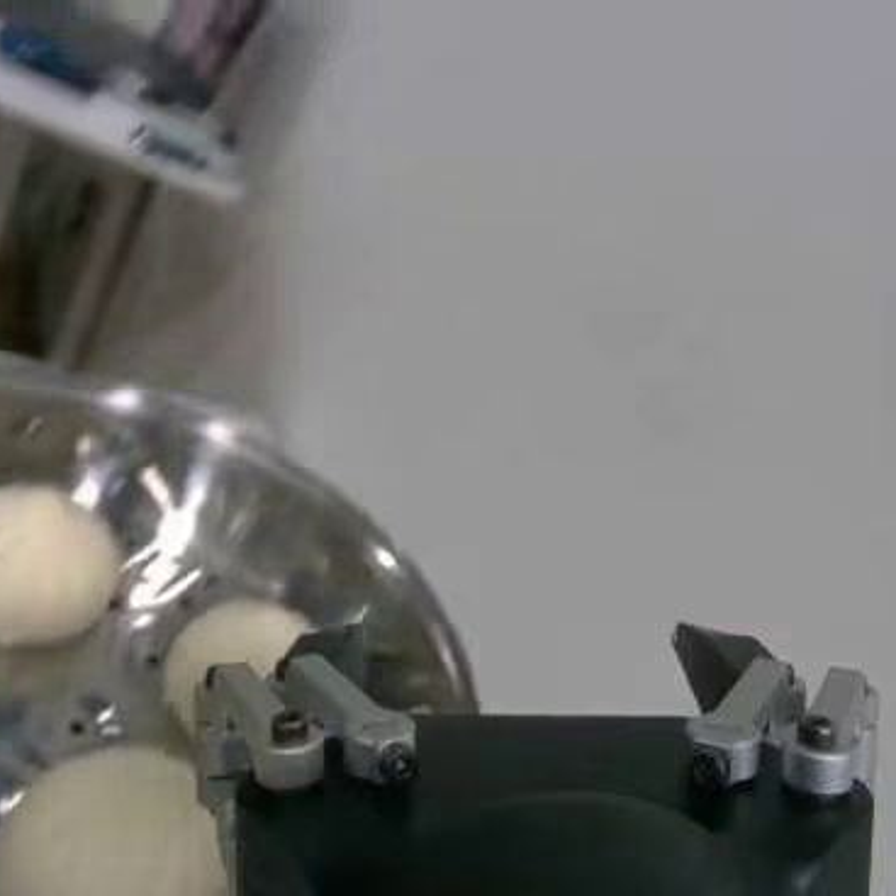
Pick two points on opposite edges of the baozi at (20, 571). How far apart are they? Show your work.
Physical size ≈ 6.9 cm
Edges: (20, 485), (20, 644)
Size in pixels = 644 - 485 = 159 px
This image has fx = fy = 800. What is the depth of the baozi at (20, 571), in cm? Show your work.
Distance = focal length × physical size / size in pixels = 800 × 6.9 / 159 = 34.7 cm
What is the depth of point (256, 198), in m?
1.143
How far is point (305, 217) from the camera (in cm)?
99.4
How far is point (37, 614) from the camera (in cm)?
32.9
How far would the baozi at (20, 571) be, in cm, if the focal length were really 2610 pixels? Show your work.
Distance = focal length × physical size / size in pixels = 2610 × 6.9 / 159 = 113.3 cm
